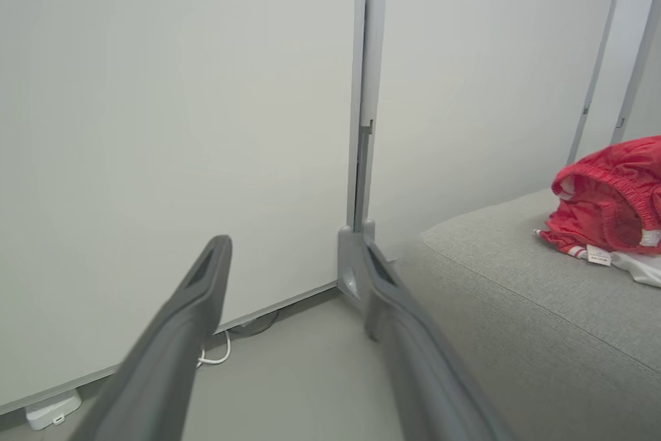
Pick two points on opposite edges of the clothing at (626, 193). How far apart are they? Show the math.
Actual span ≈ 14.2 cm
Edge pixels: (626, 142), (626, 252)
Span in pixels = 252 - 142 = 110 px
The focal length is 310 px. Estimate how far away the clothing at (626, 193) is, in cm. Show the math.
Distance from the camera = focal length × actual span / span in pixels = 310 × 14.2 / 110 = 40.0 cm
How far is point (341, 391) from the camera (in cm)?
66.6
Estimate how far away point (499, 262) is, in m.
0.45
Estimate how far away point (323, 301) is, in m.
0.93
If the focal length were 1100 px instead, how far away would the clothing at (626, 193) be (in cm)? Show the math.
Distance from the camera = focal length × actual span / span in pixels = 1100 × 14.2 / 110 = 142.0 cm
